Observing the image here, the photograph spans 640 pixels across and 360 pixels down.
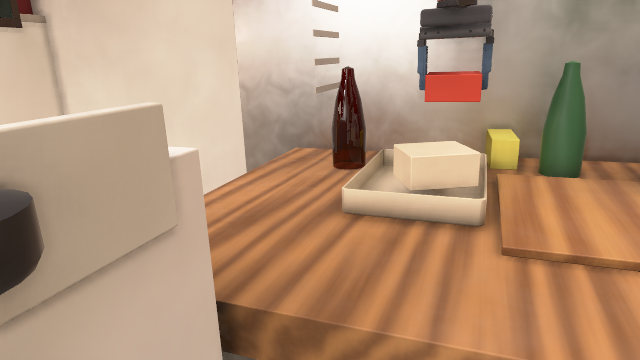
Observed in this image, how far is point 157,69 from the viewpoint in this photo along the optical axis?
170.2cm

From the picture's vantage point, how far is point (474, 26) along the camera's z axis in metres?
0.682

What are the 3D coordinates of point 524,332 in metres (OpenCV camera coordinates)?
(0.170, 0.127, 0.356)

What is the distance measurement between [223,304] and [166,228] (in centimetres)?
14.5

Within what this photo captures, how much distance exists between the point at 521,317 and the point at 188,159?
1.029 feet

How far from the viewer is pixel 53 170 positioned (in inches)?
8.64

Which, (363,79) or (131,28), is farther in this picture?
(131,28)

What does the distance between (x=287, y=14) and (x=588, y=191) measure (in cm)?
74.7

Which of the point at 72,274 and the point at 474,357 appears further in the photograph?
the point at 474,357

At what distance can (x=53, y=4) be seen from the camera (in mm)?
1796

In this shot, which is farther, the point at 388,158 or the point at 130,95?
the point at 130,95

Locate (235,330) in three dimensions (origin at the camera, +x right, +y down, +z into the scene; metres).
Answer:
(-0.083, 0.148, 0.422)

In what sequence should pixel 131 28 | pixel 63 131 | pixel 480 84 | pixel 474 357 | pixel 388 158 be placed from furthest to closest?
pixel 131 28
pixel 388 158
pixel 480 84
pixel 474 357
pixel 63 131

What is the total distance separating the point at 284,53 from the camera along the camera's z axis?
1.064 meters

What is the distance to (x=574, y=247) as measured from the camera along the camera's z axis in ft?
1.566

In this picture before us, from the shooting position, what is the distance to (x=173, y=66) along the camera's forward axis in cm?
167.2

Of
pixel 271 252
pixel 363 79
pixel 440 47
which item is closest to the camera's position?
pixel 271 252

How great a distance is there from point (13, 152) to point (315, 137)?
35.88 inches

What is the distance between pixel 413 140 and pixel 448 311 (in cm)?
66.5

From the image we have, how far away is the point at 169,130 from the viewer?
1.763m

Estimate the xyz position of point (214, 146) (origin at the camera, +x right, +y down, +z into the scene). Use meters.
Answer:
(-0.421, -0.134, 1.707)

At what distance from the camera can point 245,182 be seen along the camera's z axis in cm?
81.4

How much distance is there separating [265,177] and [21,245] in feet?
2.225
